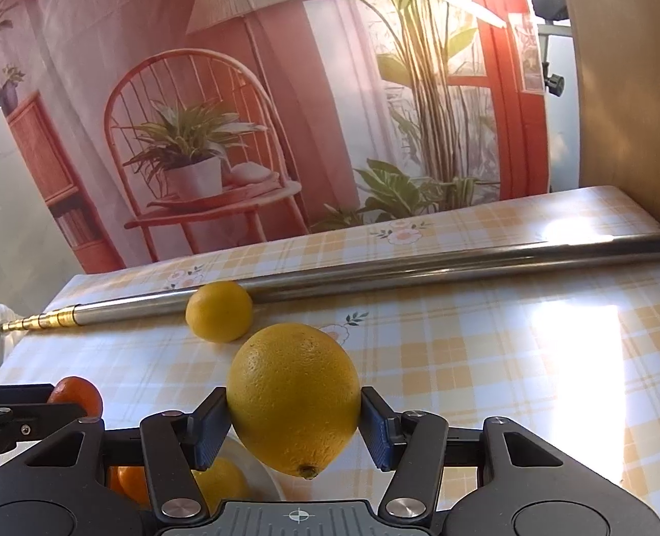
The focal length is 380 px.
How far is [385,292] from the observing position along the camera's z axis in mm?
349

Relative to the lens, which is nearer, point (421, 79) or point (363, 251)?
point (363, 251)

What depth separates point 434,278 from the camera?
32.8 centimetres

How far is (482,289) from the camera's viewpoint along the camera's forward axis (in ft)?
1.046

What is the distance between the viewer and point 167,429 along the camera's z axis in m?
0.082

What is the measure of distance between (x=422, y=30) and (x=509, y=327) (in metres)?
0.516

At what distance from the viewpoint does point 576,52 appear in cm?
39.3

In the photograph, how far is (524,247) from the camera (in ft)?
1.024

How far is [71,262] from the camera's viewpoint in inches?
45.31

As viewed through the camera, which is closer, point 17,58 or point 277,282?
point 277,282

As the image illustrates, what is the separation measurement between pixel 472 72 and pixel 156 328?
2.046 feet

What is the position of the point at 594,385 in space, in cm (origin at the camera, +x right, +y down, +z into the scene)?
(18.6, 7.4, 20.9)

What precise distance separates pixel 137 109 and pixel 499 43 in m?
0.713

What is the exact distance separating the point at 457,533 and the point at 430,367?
0.226 metres

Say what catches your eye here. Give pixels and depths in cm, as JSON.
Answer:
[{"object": "large yellow lemon", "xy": [293, 397], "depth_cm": 11.1}]

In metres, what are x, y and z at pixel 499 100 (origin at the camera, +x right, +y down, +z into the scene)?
(0.302, -0.299, 0.582)

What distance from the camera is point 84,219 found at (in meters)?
0.876

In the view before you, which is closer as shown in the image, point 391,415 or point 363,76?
point 391,415
